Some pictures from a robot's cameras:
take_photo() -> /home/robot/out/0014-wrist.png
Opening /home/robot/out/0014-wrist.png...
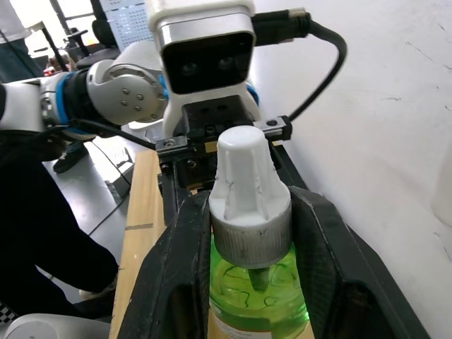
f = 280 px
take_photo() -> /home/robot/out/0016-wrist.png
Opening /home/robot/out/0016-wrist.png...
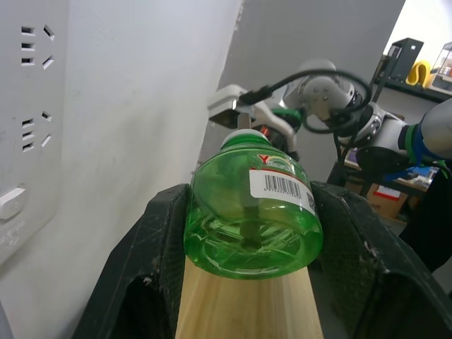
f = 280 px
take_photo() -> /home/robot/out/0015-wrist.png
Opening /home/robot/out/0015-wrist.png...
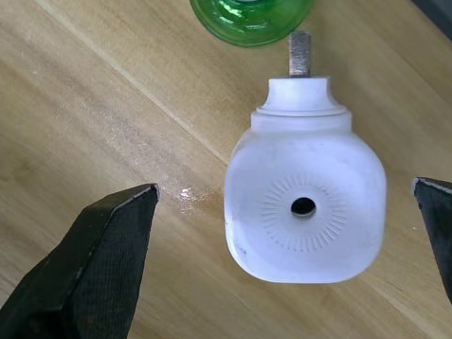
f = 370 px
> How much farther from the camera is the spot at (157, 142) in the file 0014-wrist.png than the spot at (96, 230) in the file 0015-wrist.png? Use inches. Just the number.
2.9
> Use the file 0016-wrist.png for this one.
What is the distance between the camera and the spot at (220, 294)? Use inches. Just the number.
15.5
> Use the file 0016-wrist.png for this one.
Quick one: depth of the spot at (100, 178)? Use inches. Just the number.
11.6
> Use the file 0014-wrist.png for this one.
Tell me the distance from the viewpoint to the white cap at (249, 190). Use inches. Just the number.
3.2
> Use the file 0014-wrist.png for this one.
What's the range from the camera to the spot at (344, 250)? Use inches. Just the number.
2.5
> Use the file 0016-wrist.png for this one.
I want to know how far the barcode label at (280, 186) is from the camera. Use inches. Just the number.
3.1
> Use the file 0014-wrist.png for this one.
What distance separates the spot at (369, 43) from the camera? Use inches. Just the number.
10.4
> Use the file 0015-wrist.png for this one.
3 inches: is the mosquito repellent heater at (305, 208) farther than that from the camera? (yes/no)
yes
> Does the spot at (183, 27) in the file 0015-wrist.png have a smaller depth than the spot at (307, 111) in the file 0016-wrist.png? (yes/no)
yes
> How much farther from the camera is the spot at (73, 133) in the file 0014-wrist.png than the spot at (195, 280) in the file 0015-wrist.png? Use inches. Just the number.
3.8
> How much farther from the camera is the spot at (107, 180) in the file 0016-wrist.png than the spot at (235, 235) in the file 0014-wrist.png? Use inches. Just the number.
9.1
